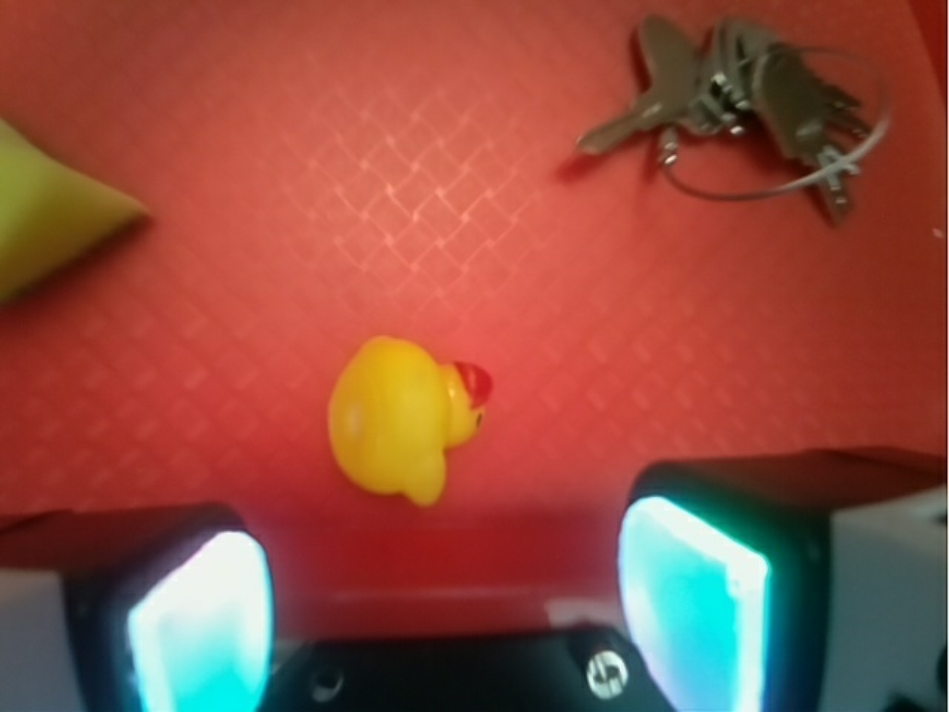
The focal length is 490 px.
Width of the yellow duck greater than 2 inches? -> Nope.
